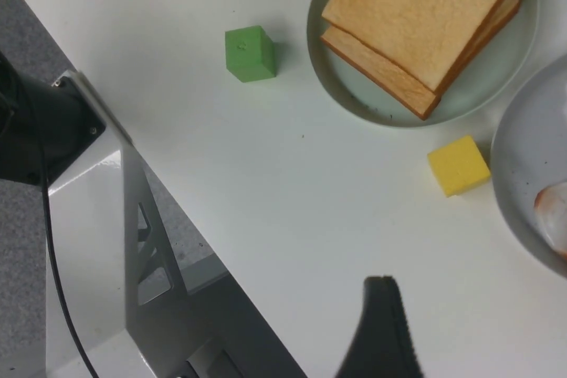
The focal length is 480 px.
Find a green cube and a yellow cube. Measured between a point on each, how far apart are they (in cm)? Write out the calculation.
Green cube: pixel (251, 59), depth ≈ 41.7 cm
Yellow cube: pixel (461, 171), depth ≈ 35.3 cm
Offset in the image plane ≈ 19.2 cm
Depth offset = 41.7 - 35.3 = 6.4 cm
Total distance = √(offset in the image plane² + depth offset²) = √(19.2² + 6.4²) = 20.2 cm
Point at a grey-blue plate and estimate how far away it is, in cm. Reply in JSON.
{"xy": [542, 156], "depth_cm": 36.8}
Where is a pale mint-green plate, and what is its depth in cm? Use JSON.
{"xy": [493, 67], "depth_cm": 38.6}
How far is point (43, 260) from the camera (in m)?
1.416
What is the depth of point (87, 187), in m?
0.490
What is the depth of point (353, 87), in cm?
42.1
